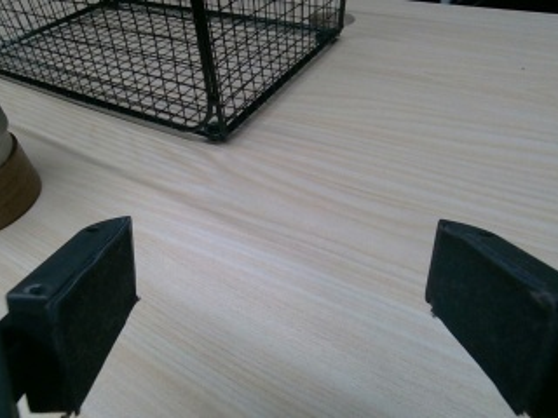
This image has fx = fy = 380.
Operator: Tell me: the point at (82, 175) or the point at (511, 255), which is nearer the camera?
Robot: the point at (511, 255)
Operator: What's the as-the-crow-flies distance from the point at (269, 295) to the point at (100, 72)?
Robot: about 28.9 cm
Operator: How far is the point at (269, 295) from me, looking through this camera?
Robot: about 17.3 cm
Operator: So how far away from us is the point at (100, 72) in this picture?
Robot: about 34.2 cm
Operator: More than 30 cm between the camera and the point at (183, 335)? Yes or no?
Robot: no
